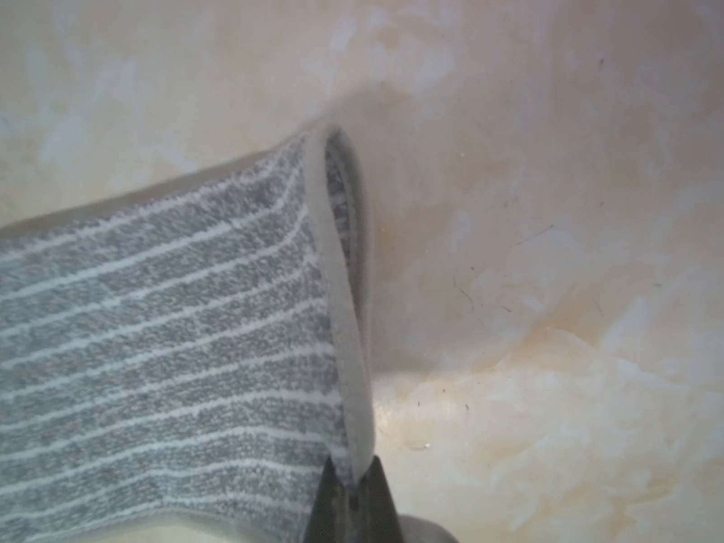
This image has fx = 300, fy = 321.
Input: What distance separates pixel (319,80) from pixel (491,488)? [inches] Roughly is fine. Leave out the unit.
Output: 7
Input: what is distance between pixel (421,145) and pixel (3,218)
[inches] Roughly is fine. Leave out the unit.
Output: 7
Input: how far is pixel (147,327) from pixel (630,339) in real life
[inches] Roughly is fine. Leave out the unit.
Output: 8
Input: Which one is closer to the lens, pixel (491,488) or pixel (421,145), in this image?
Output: pixel (421,145)
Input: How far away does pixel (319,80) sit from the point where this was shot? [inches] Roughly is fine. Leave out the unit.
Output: 5
